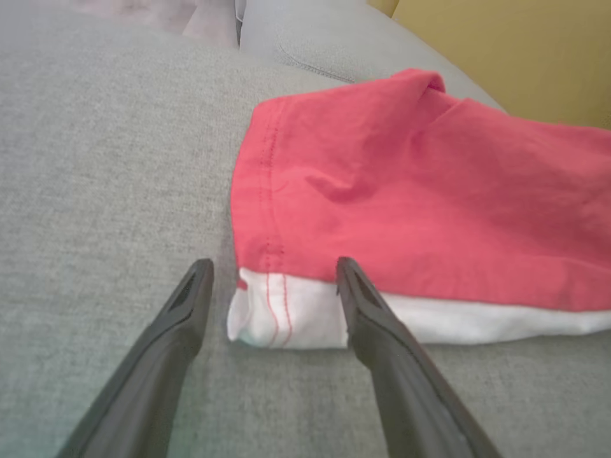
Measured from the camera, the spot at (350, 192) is 6 inches away.
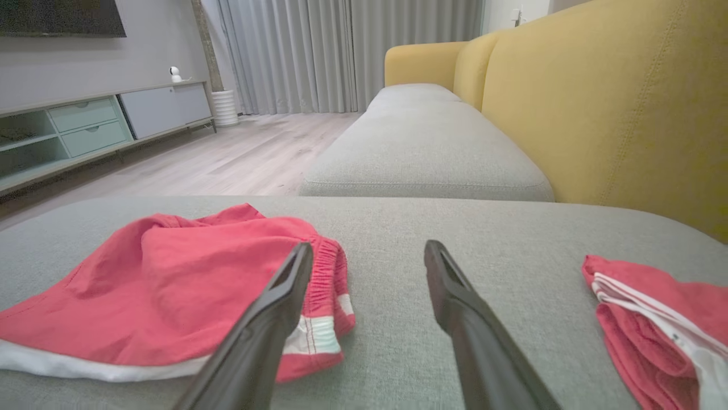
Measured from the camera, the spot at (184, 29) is 108 inches away.
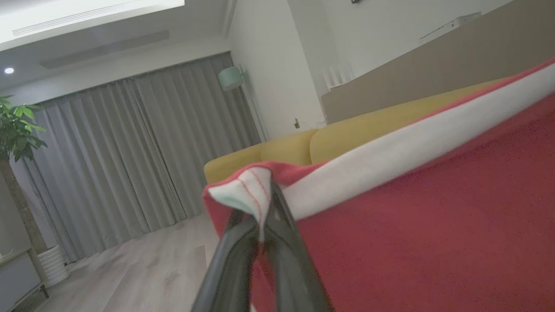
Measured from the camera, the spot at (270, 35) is 91 inches away.
